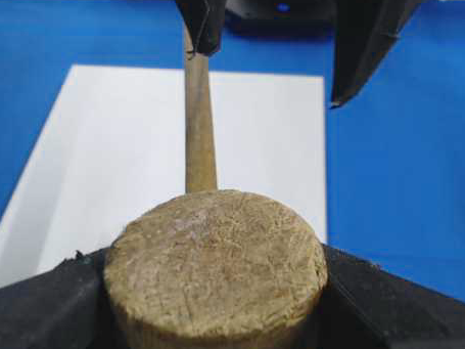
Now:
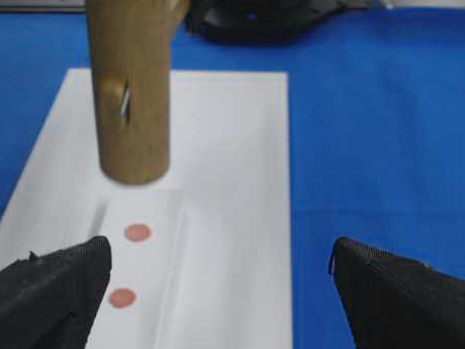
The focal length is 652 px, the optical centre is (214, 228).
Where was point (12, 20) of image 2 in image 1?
[12, 4]
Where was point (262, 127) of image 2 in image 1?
[296, 144]
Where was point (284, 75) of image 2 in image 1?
[320, 77]
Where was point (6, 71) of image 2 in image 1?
[2, 65]
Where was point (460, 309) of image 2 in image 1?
on the gripper
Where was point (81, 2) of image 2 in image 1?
out of view
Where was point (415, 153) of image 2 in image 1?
out of view
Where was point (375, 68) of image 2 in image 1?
[427, 71]
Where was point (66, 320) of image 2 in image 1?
on the gripper
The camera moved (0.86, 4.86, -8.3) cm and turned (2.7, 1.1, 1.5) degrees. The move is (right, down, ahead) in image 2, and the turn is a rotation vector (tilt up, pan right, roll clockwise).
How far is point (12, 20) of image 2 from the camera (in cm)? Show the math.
In image 1: (12, 4)
Lens distortion: small
Without the rotation = (12, 4) rotated by (-2.7, -1.1, -1.5) degrees = (-4, 42)
Parallax in y = 42 − 20 = 22 px
Pixels from centre = 42 − 228 = -186 px
Depth = (focal length × move down − pixels from centre × move ahead) / parallax = (652 × 4.86 − (-186) × (-8.3)) / 22 = (3168.72 − 1543.8) / 22 = 1624.92 / 22 = 73.9 cm
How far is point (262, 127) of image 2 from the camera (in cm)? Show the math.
In image 1: (296, 144)
Lens distortion: small
Without the rotation = (296, 144) rotated by (-2.7, -1.1, -1.5) degrees = (281, 173)
Parallax in y = 173 − 127 = 46 px
Pixels from centre = 173 − 228 = -55 px
Depth = (focal length × move down − pixels from centre × move ahead) / parallax = (652 × 4.86 − (-55) × (-8.3)) / 46 = (3168.72 − 456.5) / 46 = 2712.22 / 46 = 59.0 cm
